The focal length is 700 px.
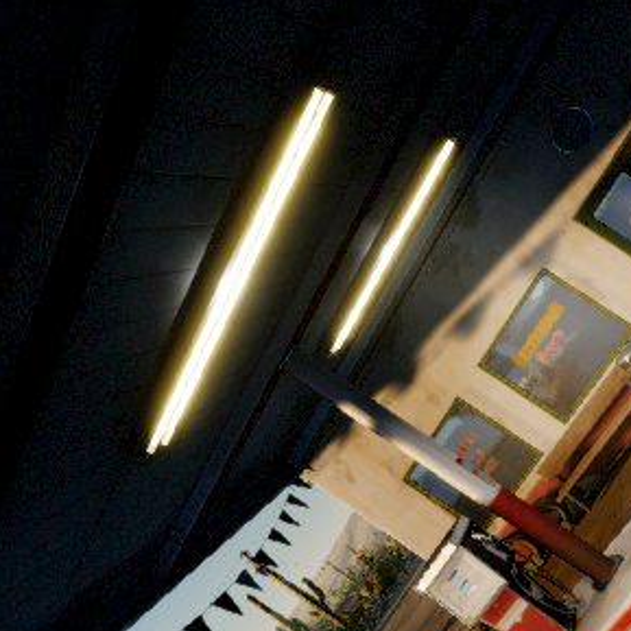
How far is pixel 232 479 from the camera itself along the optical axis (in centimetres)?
907

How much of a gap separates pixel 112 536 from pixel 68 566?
1.78 ft

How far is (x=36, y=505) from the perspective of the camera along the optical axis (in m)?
4.83

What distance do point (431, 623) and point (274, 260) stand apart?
1419cm

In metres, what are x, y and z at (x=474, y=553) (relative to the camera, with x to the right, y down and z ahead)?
(1.57, 2.33, 6.42)

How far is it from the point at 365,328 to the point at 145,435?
5638 mm

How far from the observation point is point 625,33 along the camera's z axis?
8.89 m

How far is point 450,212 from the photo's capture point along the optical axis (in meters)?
9.83

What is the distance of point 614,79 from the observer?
9.00m

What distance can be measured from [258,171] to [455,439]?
700 centimetres

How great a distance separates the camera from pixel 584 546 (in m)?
6.34

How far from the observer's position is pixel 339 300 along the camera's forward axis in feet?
28.2

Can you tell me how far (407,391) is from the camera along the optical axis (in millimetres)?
10725

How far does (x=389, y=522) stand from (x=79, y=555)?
6.25 metres

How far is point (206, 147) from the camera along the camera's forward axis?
13.8 ft

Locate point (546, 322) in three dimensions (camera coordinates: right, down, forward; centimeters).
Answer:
(338, 12, 979)

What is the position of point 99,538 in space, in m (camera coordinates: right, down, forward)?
(-1.83, 1.96, 6.17)
